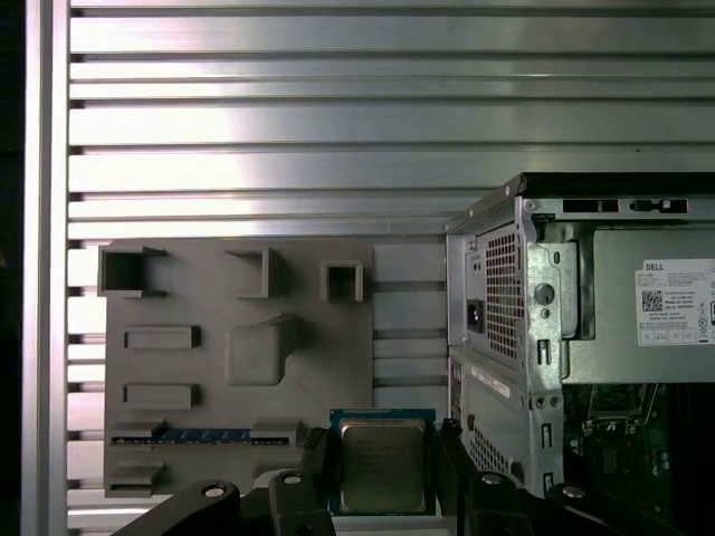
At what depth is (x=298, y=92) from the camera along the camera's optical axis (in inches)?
14.90

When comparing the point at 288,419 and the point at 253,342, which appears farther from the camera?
the point at 288,419

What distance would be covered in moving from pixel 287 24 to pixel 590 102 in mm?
271

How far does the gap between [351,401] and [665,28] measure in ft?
1.386

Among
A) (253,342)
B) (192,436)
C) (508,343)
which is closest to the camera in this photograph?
(253,342)

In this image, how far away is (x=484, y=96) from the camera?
0.380 m

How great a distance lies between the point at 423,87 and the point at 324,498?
1.156 feet

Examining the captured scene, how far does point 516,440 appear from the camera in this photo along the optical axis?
8.51 inches

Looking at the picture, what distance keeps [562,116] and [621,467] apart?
0.296 meters

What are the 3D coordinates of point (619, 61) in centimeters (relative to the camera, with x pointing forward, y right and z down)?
(38.3, 23.0, -18.6)

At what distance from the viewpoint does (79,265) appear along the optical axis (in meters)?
0.371

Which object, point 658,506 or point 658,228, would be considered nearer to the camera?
point 658,228

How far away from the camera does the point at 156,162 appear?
0.375 m

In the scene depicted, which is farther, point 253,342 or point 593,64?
point 593,64

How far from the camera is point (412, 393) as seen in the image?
0.371 meters

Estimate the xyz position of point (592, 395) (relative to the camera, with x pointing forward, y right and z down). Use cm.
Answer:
(35.2, 19.0, 9.8)

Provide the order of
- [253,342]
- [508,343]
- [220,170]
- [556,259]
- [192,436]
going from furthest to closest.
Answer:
[220,170] → [192,436] → [508,343] → [253,342] → [556,259]

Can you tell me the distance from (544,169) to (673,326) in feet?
0.654

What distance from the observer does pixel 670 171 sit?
380mm

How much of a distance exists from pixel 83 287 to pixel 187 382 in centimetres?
12.2

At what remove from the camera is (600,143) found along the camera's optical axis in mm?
380

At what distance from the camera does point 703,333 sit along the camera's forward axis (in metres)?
0.217

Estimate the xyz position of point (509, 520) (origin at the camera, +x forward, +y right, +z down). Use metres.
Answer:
(0.093, 0.033, 0.052)
